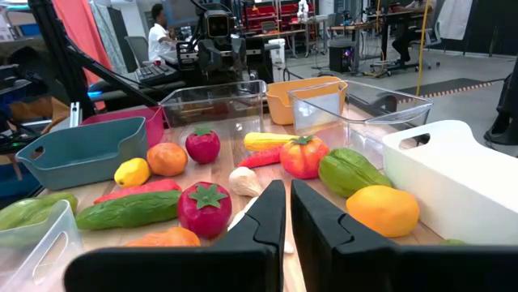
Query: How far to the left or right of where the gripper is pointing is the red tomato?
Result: 7.8 cm to the left
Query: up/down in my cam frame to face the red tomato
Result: Down
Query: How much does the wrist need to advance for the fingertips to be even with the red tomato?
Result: About 16.3 cm
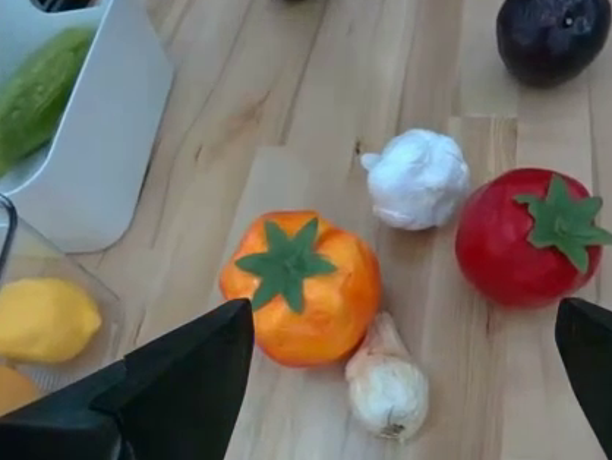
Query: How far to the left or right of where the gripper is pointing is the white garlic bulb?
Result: 1.8 cm to the right
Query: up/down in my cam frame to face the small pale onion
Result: Down
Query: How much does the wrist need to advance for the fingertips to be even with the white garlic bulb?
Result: About 14.8 cm
